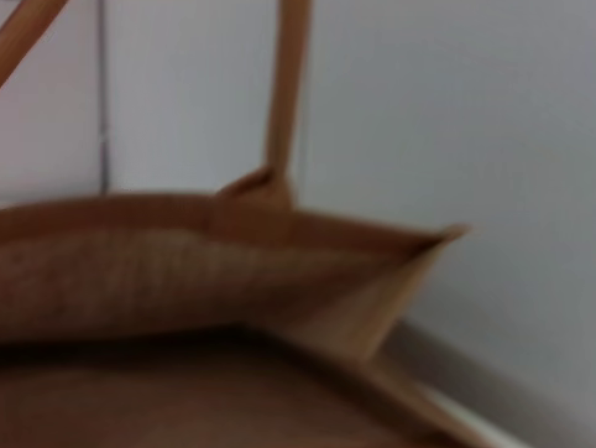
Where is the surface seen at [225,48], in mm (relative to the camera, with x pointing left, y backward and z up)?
(65, -671, 157)

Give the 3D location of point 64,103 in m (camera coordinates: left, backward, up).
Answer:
(0.276, -0.884, 0.143)

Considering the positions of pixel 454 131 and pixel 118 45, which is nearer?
pixel 454 131

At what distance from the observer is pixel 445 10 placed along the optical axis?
46.8 cm

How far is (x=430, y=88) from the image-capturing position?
1.587ft

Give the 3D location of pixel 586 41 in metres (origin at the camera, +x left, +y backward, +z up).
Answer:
(-0.150, -0.395, 0.095)

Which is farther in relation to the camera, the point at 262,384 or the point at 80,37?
the point at 80,37

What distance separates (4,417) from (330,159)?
298 mm

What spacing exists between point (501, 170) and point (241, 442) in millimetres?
218

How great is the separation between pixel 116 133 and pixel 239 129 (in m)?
0.262

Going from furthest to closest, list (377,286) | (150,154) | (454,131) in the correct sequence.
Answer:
(150,154)
(454,131)
(377,286)

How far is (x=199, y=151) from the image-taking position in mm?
723

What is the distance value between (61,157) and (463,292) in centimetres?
58.5

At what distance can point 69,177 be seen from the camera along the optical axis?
2.984ft

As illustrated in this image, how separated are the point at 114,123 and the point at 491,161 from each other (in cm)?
54.3

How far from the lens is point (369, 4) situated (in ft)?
1.716

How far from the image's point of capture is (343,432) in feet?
1.219

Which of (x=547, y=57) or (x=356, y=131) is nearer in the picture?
(x=547, y=57)

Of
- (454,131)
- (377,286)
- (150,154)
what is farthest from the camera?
(150,154)

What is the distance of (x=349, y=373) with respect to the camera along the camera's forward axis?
42.3 centimetres

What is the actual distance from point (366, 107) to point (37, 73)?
1.597 feet

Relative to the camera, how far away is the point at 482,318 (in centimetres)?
46.9

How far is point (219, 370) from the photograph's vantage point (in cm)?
43.6
